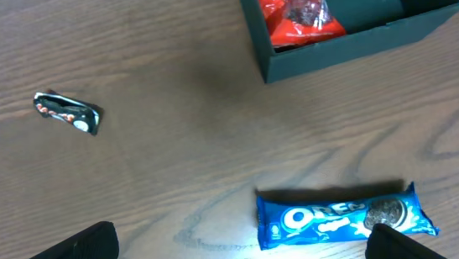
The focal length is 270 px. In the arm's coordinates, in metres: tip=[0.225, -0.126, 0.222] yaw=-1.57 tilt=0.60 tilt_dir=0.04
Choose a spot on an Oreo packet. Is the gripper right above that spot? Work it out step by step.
Oreo packet: at (316, 223)
Spot straight below the gripper: (243, 197)
Gap right in the picture ~ 0.076 m
Gap up in the picture ~ -0.023 m
Picture right, in the arm's axes = (cos(yaw), sin(yaw)) = (cos(-1.57), sin(-1.57)) = (0.001, -1.000)
Picture up, in the arm's axes = (-sin(yaw), cos(yaw)) = (1.000, 0.001)
Move = gap right * picture right + gap up * picture up = 0.076 * (0.001, -1.000) + (-0.023) * (1.000, 0.001) = (-0.023, -0.076) m
New position = tip + move = (0.225, -0.126) + (-0.023, -0.076) = (0.202, -0.202) m
Length of the move = sqrt((-0.023)**2 + (-0.076)**2) = 0.079 m
Lined up (within 0.02 m)? 0.079 >= 0.02, so no
